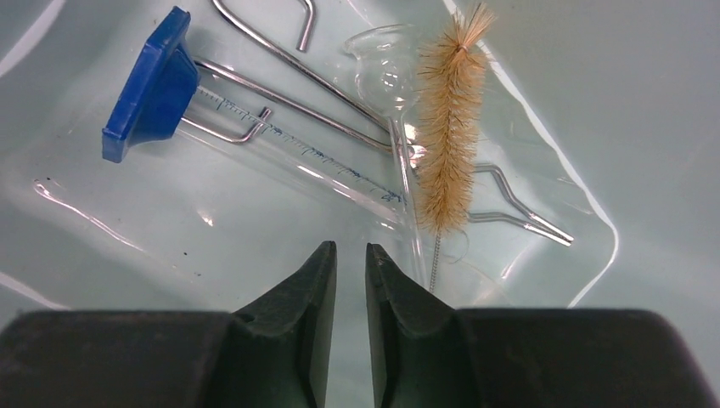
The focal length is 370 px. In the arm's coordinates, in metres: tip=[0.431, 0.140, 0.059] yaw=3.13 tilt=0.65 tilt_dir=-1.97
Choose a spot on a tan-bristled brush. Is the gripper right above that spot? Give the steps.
Tan-bristled brush: at (448, 132)
Spot straight below the gripper: (325, 213)
Gap right in the image ≈ 0.043 m
Gap up in the image ≈ 0.045 m
Image right, in the arm's axes = (cos(yaw), sin(yaw)) = (cos(3.13), sin(3.13)) = (-1.000, 0.012)
Image up, in the arm's axes = (-sin(yaw), cos(yaw)) = (-0.012, -1.000)
Move = gap right × image right + gap up × image up = 0.043 × (-1.000, 0.012) + 0.045 × (-0.012, -1.000) = (-0.044, -0.044) m
New position = tip + move = (0.431, 0.140) + (-0.044, -0.044) = (0.387, 0.096) m
Distance to move = √((-0.044)² + (-0.044)²) = 0.062 m
Lined up (within 0.02 m)? 0.062 ≥ 0.02, so no
